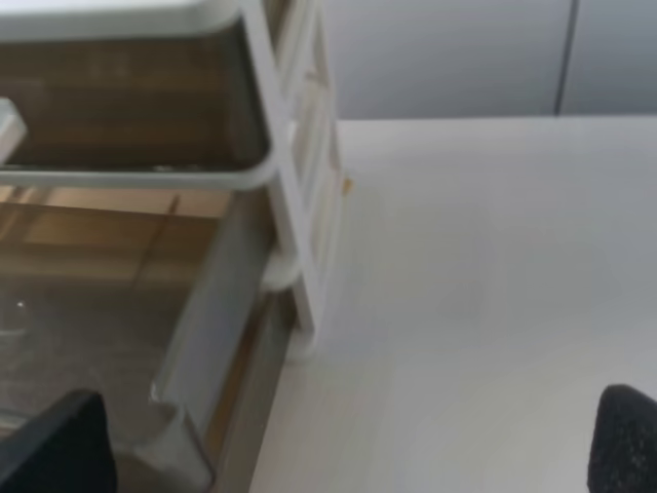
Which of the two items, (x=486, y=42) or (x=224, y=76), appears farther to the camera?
(x=486, y=42)

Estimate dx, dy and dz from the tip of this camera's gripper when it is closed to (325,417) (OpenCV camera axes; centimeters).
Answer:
(-0.6, 9.0, 32.3)

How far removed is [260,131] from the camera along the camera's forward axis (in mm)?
328

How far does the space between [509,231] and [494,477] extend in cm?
20.8

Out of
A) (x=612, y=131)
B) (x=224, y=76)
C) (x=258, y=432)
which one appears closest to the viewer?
(x=224, y=76)

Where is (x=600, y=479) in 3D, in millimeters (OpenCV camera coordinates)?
(43, 37, 101)

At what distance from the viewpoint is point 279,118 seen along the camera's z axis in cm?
34.0

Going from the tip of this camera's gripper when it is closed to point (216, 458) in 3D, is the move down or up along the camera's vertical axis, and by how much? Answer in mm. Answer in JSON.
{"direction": "down", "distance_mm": 88}

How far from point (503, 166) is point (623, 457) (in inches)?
20.00

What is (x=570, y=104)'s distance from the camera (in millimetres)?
693

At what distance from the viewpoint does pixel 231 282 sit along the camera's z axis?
349 mm

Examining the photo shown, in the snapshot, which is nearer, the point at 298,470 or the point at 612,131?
the point at 298,470

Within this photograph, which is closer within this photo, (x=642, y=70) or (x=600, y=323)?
(x=600, y=323)

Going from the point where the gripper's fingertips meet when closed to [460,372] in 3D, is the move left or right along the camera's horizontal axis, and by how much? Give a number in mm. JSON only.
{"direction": "right", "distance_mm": 92}

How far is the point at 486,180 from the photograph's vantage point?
1.870 feet

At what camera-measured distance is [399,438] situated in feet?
1.415

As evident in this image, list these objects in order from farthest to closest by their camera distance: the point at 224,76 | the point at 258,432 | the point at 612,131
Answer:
the point at 612,131 > the point at 258,432 > the point at 224,76

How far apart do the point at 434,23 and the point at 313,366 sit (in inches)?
15.02

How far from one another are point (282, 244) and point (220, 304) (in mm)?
74

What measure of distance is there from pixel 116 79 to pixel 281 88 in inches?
3.42

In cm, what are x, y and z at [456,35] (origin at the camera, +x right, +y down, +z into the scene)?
(12.9, -21.9, 65.0)

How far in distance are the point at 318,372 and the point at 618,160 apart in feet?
1.106

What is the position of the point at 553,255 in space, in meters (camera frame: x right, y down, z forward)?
(0.182, 0.006, 0.515)

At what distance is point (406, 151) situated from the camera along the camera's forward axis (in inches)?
23.63

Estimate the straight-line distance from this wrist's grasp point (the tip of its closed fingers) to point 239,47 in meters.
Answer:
0.219

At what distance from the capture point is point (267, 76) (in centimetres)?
31.8

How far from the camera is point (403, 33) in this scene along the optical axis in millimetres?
653
